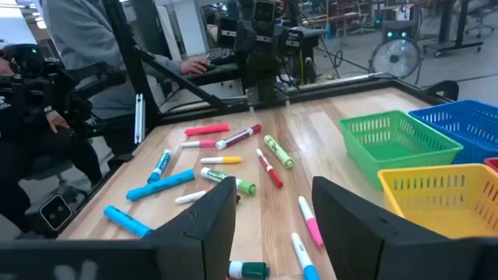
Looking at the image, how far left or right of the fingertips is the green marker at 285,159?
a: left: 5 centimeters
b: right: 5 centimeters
b
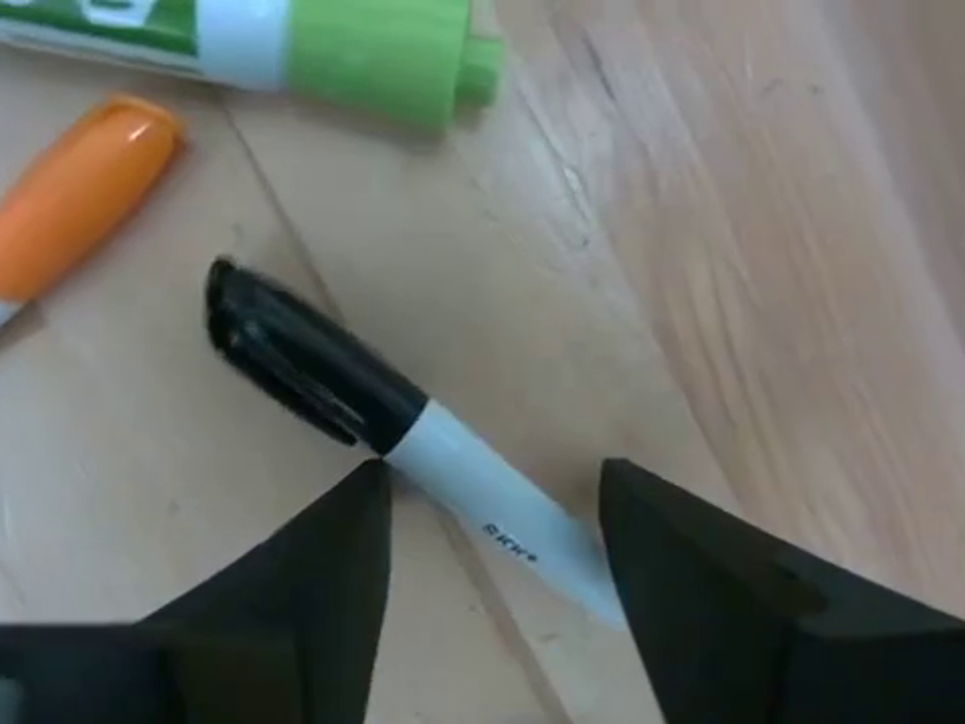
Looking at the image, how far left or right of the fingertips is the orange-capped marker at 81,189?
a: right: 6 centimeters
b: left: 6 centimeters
b
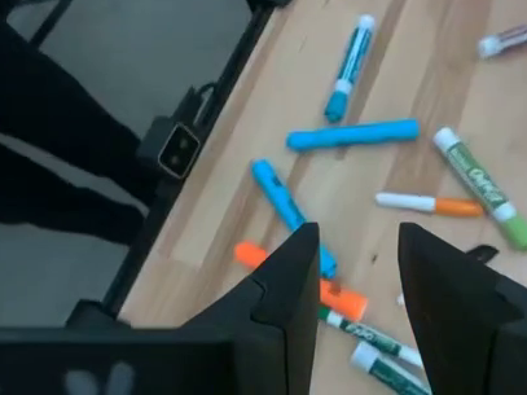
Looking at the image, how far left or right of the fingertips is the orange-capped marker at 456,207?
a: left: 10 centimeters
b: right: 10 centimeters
b
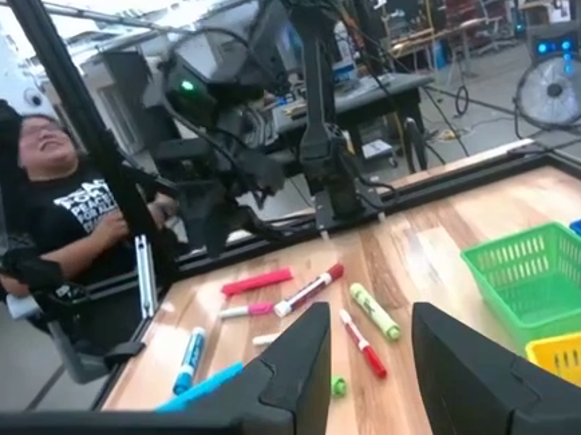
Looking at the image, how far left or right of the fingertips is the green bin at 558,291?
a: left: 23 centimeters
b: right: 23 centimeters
b
